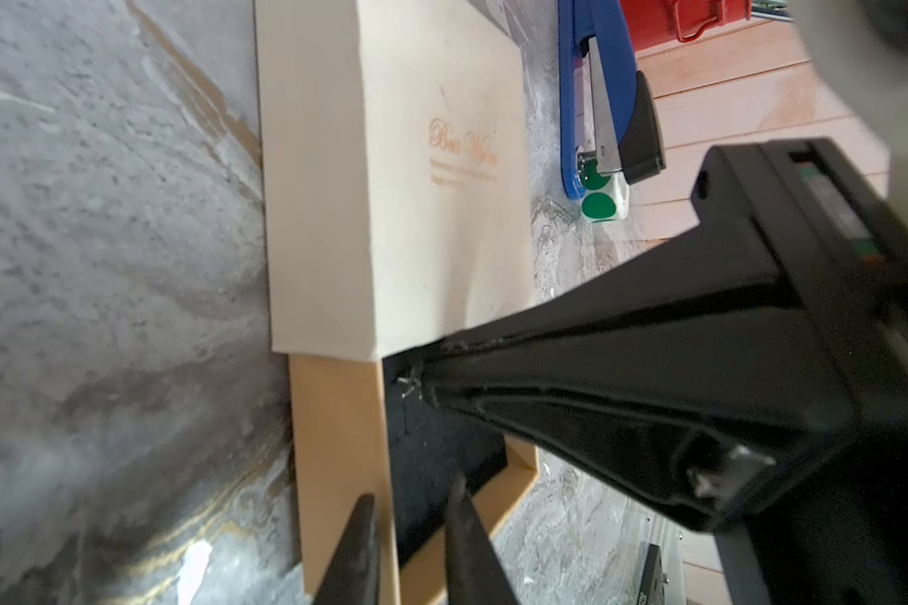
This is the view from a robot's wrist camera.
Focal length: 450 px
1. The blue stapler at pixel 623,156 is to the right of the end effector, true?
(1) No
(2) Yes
(2) Yes
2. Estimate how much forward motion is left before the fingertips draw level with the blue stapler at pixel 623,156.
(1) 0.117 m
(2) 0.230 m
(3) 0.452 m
(2) 0.230 m
